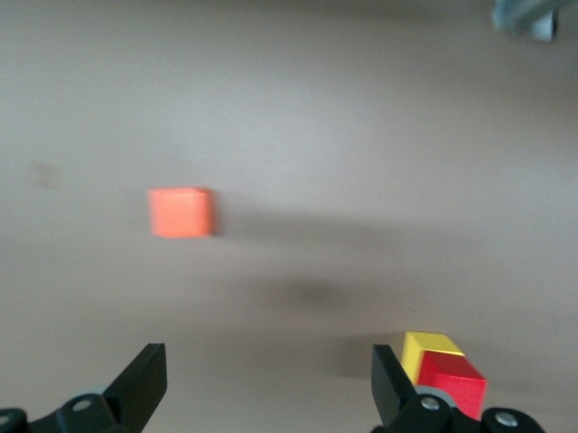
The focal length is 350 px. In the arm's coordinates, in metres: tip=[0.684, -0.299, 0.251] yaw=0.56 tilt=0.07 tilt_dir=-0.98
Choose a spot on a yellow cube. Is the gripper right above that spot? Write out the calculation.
Yellow cube: pixel (418, 342)
Spot straight below the gripper: (282, 240)
Offset right in the image: about 0.155 m
Offset up in the image: about -0.120 m
Image right, in the arm's axes = (cos(yaw), sin(yaw)) = (cos(0.56), sin(0.56)) = (0.847, 0.531)
Image up, in the arm's axes = (-sin(yaw), cos(yaw)) = (-0.531, 0.847)
Move = offset right * image right + offset up * image up = 0.155 * (0.847, 0.531) + (-0.120) * (-0.531, 0.847) = (0.195, -0.019) m
Target = tip + move = (0.684, -0.299) + (0.195, -0.019) = (0.879, -0.318) m
Length of the move = sqrt(0.195^2 + (-0.019)^2) = 0.196 m
Lined up (within 0.02 m)? 0.196 >= 0.02, so no
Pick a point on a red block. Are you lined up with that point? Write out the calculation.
Red block: pixel (446, 372)
Spot straight below the gripper: (282, 240)
Offset right in the image: about 0.162 m
Offset up in the image: about -0.119 m
Image right, in the arm's axes = (cos(yaw), sin(yaw)) = (cos(0.56), sin(0.56)) = (0.847, 0.531)
Image up, in the arm's axes = (-sin(yaw), cos(yaw)) = (-0.531, 0.847)
Move = offset right * image right + offset up * image up = 0.162 * (0.847, 0.531) + (-0.119) * (-0.531, 0.847) = (0.200, -0.015) m
Target = tip + move = (0.684, -0.299) + (0.200, -0.015) = (0.884, -0.314) m
Length of the move = sqrt(0.200^2 + (-0.015)^2) = 0.201 m
Lined up (within 0.02 m)? 0.201 >= 0.02, so no
